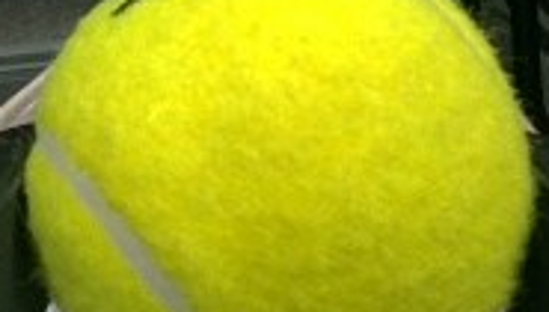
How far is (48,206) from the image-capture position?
75mm

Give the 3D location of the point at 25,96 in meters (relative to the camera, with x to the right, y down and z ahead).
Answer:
(-0.077, -0.018, 0.192)

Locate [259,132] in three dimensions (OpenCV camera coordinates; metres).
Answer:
(-0.002, -0.002, 0.066)

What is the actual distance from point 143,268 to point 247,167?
0.053 ft

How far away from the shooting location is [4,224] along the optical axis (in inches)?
2.90

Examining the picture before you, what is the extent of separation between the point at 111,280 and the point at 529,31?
1.463m

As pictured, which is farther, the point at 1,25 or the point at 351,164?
the point at 1,25

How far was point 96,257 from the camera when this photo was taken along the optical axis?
72 mm

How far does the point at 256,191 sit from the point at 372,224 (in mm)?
12

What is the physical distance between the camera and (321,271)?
0.222 ft

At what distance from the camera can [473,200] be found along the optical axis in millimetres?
73

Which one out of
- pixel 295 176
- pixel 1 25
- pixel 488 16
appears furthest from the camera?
pixel 488 16

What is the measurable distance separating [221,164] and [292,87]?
0.035 ft

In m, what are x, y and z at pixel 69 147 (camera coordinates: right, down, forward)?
(-0.024, -0.001, 0.073)

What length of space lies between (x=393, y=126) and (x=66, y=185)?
0.122 feet

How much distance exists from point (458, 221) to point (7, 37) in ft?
4.358

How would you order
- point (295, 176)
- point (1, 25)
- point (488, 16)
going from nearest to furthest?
1. point (295, 176)
2. point (1, 25)
3. point (488, 16)

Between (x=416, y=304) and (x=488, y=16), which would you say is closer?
(x=416, y=304)

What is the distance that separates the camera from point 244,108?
0.066m

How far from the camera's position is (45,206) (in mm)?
75

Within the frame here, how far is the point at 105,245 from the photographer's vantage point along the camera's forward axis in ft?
0.233

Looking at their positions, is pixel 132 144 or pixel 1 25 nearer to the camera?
pixel 132 144

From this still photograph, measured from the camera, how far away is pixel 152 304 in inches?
2.77
